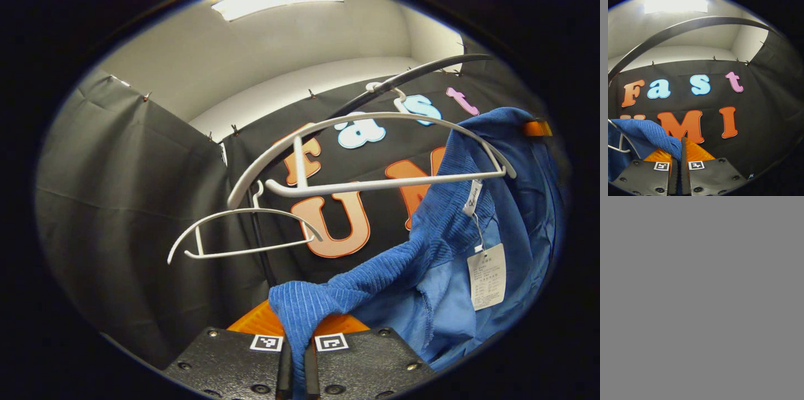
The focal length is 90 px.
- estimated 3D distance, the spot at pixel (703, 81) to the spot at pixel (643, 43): 82.2 cm
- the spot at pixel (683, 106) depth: 74.8 cm
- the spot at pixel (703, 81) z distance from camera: 89.6 cm
